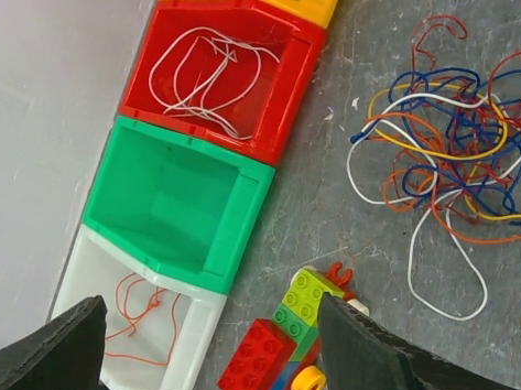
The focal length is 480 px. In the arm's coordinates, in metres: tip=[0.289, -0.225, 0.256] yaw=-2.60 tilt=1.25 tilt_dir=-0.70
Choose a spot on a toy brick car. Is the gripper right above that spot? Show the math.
Toy brick car: at (278, 351)
Where the gripper would land: (461, 338)
Offset right in the picture ~ -0.103 m
Offset up in the picture ~ -0.008 m
Picture right, in the arm's axes = (cos(yaw), sin(yaw)) = (cos(-2.60), sin(-2.60)) = (-0.857, -0.516)
Picture up, in the arm's axes = (-sin(yaw), cos(yaw)) = (0.516, -0.857)
Move = offset right * picture right + offset up * picture up = -0.103 * (-0.857, -0.516) + (-0.008) * (0.516, -0.857) = (0.084, 0.060) m
New position = tip + move = (0.289, -0.225) + (0.084, 0.060) = (0.373, -0.165) m
Length of the move = sqrt(0.084**2 + 0.060**2) = 0.103 m
Lined up (within 0.02 m)? 0.103 >= 0.02, so no
